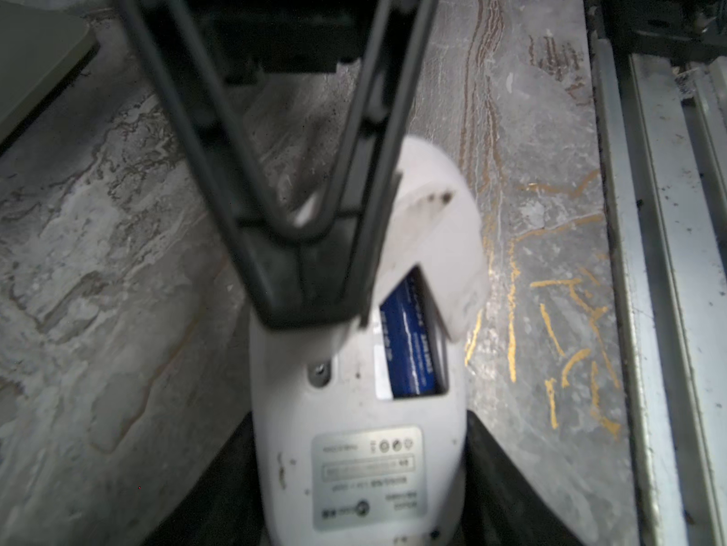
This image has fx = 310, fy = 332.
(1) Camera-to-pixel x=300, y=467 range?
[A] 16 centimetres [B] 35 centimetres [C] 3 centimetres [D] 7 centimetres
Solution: D
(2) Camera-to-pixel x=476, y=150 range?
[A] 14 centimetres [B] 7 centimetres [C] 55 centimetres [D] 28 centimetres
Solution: A
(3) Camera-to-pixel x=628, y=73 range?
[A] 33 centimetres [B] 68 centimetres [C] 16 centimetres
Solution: C
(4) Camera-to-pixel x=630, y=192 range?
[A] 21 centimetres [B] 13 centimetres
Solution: B
